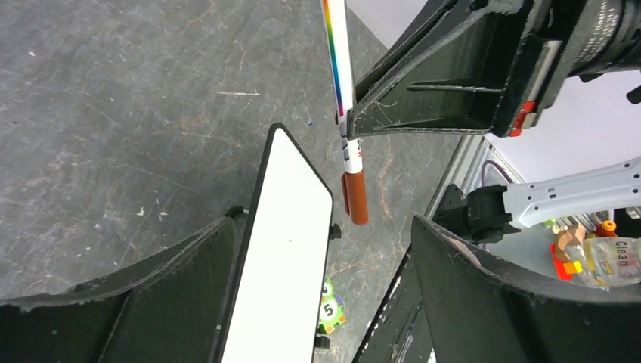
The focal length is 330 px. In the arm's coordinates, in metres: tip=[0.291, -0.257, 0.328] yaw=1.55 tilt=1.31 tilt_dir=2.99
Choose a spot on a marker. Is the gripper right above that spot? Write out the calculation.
Marker: pixel (352, 155)
Spot straight below the gripper: (211, 285)
Gap right in the picture: about 0.021 m
Gap up in the picture: about 0.041 m
Picture right, in the arm's axes = (cos(yaw), sin(yaw)) = (cos(1.55), sin(1.55)) = (0.021, 1.000)
Picture up, in the arm's axes = (-sin(yaw), cos(yaw)) = (-1.000, 0.021)
Move = gap right * picture right + gap up * picture up = 0.021 * (0.021, 1.000) + 0.041 * (-1.000, 0.021) = (-0.041, 0.022) m
Target = tip + move = (0.291, -0.257) + (-0.041, 0.022) = (0.250, -0.235) m
Length of the move = sqrt((-0.041)^2 + 0.022^2) = 0.047 m
Lined up (within 0.02 m)? 0.047 >= 0.02, so no
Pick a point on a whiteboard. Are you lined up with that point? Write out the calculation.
Whiteboard: pixel (274, 315)
Spot straight below the gripper: (211, 285)
Gap right in the picture: about 0.049 m
Gap up in the picture: about -0.036 m
Picture right, in the arm's axes = (cos(yaw), sin(yaw)) = (cos(1.55), sin(1.55)) = (0.021, 1.000)
Picture up, in the arm's axes = (-sin(yaw), cos(yaw)) = (-1.000, 0.021)
Move = gap right * picture right + gap up * picture up = 0.049 * (0.021, 1.000) + (-0.036) * (-1.000, 0.021) = (0.037, 0.048) m
Target = tip + move = (0.291, -0.257) + (0.037, 0.048) = (0.328, -0.209) m
Length of the move = sqrt(0.037^2 + 0.048^2) = 0.061 m
Lined up (within 0.02 m)? 0.061 >= 0.02, so no
